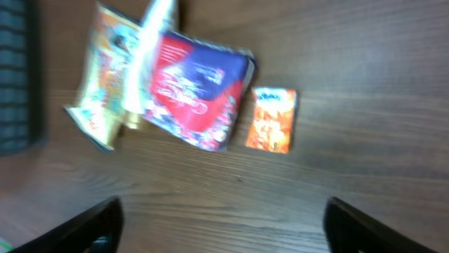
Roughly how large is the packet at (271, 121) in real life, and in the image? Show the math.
True size ~ 7.3 cm
Opposite edges: (267, 150), (276, 88)
Size in the image = sqrt((276 - 267)**2 + (150 - 88)**2) = 63 px
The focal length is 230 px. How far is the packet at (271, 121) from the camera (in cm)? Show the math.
Depth = focal length * true size / size in the image = 230 * 7.3 / 63 = 26.7 cm
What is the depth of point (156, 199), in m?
0.386
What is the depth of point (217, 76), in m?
0.258
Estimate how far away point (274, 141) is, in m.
0.264
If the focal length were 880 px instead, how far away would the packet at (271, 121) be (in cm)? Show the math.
Depth = focal length * true size / size in the image = 880 * 7.3 / 63 = 102.0 cm
